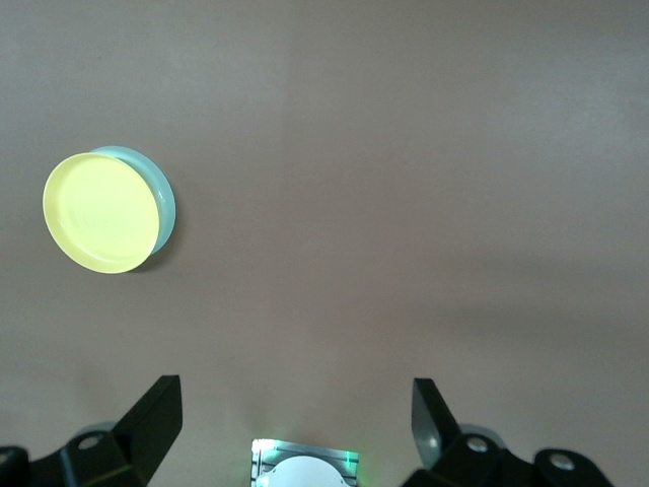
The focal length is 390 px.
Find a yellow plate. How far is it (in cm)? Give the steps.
Location: (101, 211)
Edge pixels: (56, 167), (146, 258)
Apparent size = sqrt((146 - 56)^2 + (258 - 167)^2) = 128 px
True size ≈ 18.4 cm
Distance = focal length * true size / apparent size = 390 * 18.4 / 128 = 56.1 cm
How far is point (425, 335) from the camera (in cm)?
62.4
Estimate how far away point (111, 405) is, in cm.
70.8
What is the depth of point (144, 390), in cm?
69.4
